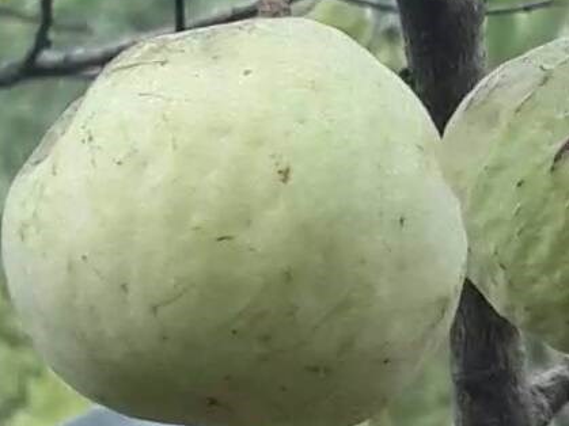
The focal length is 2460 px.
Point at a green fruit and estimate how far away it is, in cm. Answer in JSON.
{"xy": [239, 231], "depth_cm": 39.0}
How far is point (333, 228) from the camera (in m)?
0.393
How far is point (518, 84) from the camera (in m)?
0.445
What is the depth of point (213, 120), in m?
0.394
